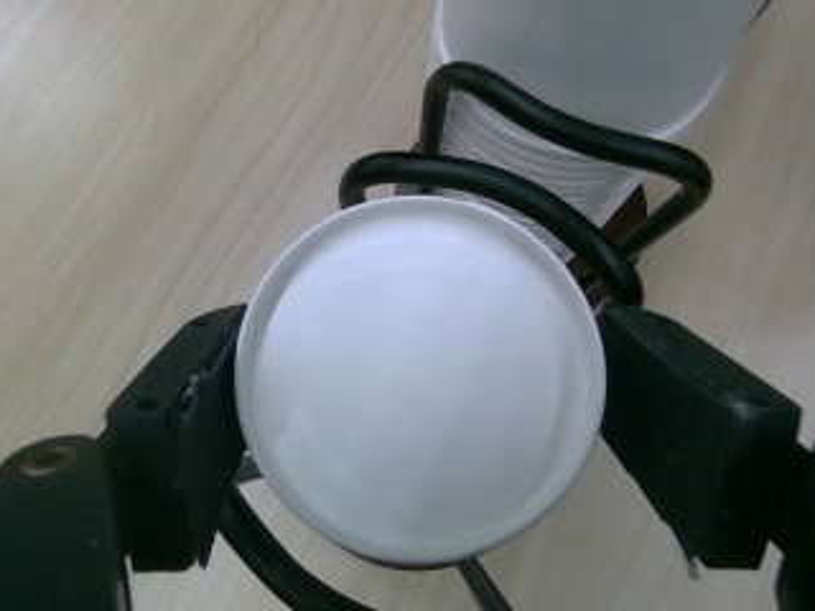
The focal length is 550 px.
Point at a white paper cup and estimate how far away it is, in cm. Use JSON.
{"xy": [421, 355], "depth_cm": 8.0}
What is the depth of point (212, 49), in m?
0.275
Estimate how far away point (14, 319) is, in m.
0.242
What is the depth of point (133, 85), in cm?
27.2
